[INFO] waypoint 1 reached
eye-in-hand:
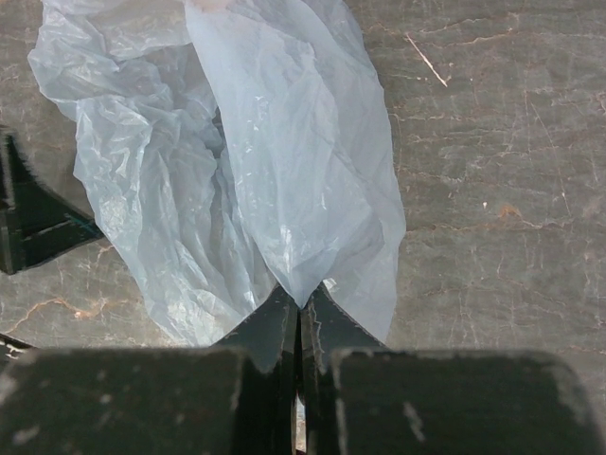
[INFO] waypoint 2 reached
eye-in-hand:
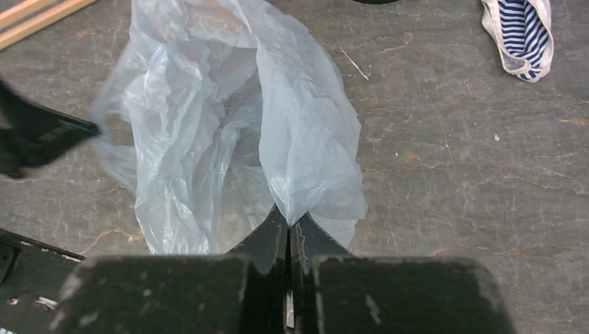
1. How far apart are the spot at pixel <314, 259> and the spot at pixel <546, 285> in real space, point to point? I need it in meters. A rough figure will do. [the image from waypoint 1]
0.32 m
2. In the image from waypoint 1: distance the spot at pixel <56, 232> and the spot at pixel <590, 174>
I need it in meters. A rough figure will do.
0.46 m
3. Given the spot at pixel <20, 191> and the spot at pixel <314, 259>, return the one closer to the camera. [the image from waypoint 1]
the spot at pixel <314, 259>
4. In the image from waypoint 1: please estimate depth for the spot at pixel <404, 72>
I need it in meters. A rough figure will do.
0.40 m
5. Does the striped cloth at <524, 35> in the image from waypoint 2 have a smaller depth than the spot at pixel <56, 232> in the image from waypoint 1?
no
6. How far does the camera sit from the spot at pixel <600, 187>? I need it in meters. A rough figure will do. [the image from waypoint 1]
0.37 m
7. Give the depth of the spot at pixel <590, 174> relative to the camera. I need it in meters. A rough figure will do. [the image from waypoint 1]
0.38 m
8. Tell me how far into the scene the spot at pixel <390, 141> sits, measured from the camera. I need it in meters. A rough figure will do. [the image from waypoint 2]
0.43 m
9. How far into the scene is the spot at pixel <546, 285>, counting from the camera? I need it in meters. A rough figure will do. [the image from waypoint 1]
0.37 m
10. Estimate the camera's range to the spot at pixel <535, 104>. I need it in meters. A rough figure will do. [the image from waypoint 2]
0.43 m
